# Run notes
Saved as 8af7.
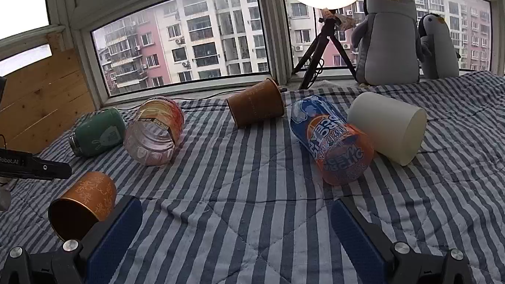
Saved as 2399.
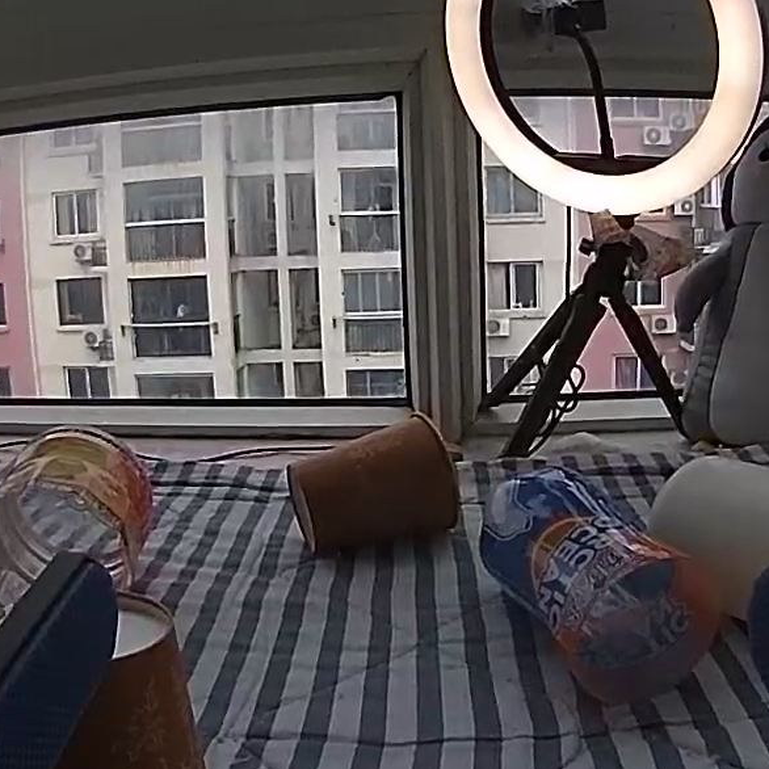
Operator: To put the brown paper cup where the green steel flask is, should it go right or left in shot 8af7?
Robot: left
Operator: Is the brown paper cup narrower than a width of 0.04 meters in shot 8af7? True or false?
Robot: false
